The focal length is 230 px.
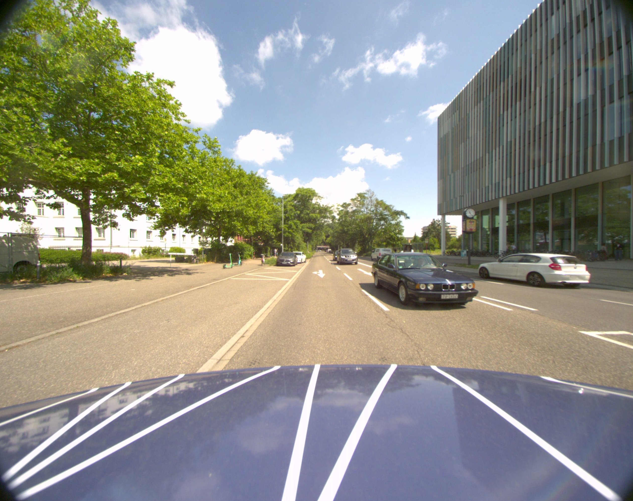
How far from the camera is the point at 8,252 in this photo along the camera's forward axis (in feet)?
32.3

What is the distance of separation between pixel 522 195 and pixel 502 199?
2.04 meters

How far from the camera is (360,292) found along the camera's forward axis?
350 inches

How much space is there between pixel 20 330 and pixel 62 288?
5.65 m

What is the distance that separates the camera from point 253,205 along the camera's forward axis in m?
22.6

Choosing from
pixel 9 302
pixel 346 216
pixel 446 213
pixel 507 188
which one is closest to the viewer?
pixel 9 302

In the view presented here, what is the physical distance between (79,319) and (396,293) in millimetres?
7926

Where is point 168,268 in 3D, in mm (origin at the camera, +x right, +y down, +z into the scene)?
(-11324, 1365, 17359)

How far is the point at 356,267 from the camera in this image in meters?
20.6

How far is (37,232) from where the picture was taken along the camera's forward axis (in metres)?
23.3

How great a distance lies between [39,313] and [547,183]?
3691 centimetres

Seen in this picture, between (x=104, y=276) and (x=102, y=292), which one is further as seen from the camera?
(x=104, y=276)

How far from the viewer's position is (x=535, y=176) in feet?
81.2

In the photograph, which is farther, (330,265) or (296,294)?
(330,265)

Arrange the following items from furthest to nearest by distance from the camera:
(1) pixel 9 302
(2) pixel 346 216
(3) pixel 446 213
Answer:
(2) pixel 346 216
(3) pixel 446 213
(1) pixel 9 302

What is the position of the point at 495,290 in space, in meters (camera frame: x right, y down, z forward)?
(7.08, 1.59, 8.91)

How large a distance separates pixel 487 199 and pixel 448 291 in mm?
34452

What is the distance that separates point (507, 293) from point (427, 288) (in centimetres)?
497

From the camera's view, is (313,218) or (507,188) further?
(313,218)

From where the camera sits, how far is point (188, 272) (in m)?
15.4

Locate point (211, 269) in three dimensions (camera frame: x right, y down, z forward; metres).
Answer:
(-8.06, 1.46, 17.37)

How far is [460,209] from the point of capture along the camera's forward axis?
38577 millimetres

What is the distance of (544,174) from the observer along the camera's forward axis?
2420 centimetres
